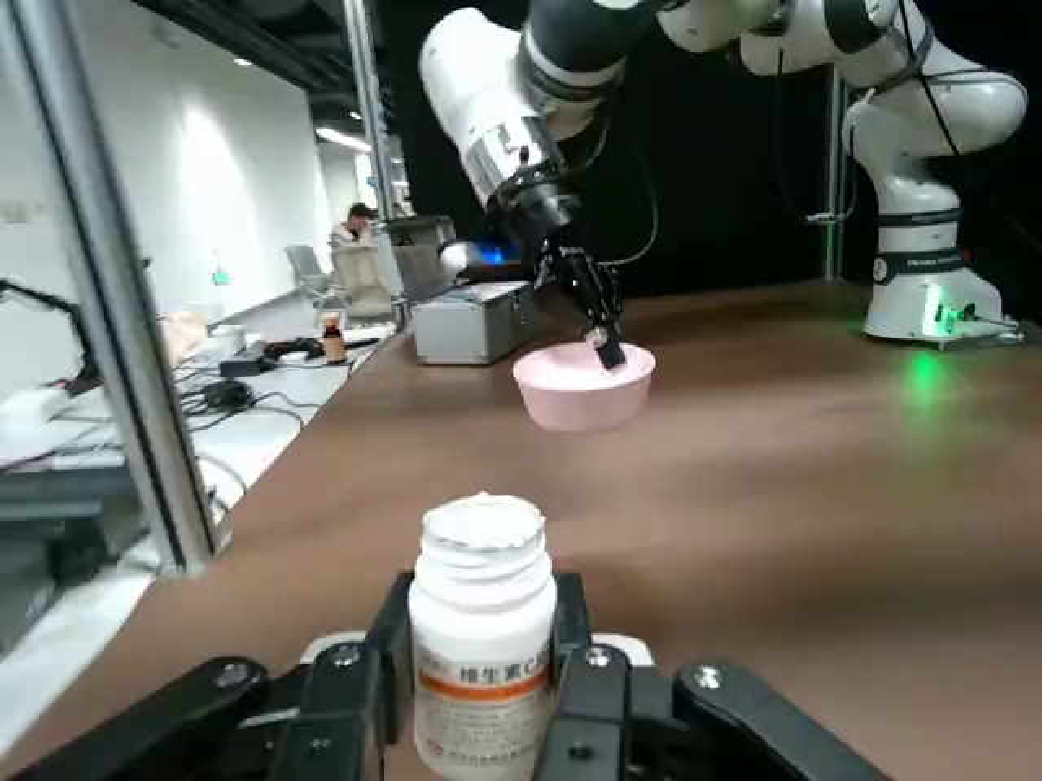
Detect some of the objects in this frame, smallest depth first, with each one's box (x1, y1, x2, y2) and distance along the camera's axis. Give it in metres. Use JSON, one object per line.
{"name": "gray metal box", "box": [414, 281, 539, 364], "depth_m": 1.156}
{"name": "black power adapter", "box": [218, 345, 278, 379], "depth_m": 1.342}
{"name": "small brown bottle", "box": [321, 314, 347, 364], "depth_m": 1.354}

